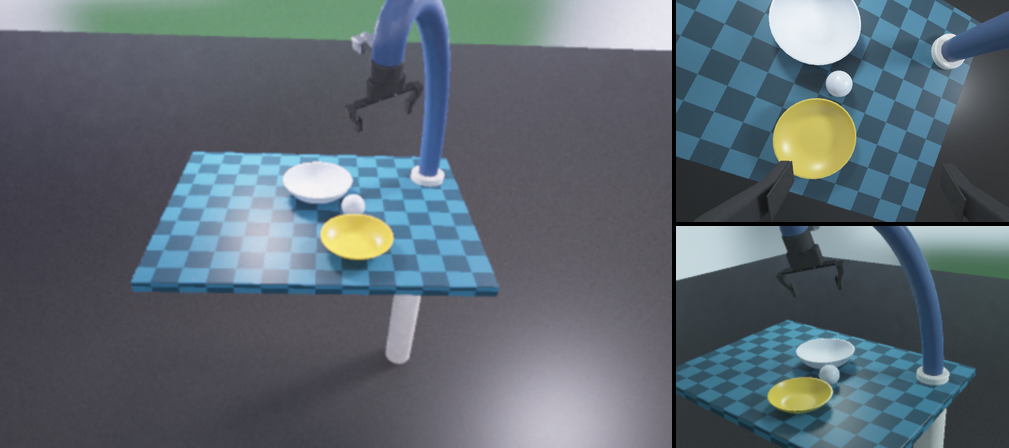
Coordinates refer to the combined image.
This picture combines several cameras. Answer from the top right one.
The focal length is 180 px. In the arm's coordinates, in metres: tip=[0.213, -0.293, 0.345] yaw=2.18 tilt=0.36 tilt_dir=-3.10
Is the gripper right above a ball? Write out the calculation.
Ball: pixel (838, 83)
Going straight down, the gripper lands at: (842, 124)
Gap right in the image ≈ -0.013 m
Gap up in the image ≈ 0.087 m
Image right, in the arm's axes = (cos(yaw), sin(yaw)) = (cos(2.18), sin(2.18)) = (-0.572, 0.820)
Image up, in the arm's axes = (-sin(yaw), cos(yaw)) = (-0.820, -0.572)
Move = gap right × image right + gap up × image up = -0.013 × (-0.572, 0.820) + 0.087 × (-0.820, -0.572) = (-0.064, -0.060) m
Target = tip + move = (0.213, -0.293) + (-0.064, -0.060) = (0.149, -0.353) m
Length of the move = √((-0.064)² + (-0.060)²) = 0.088 m
Lined up (within 0.02 m)? 0.088 ≥ 0.02, so no
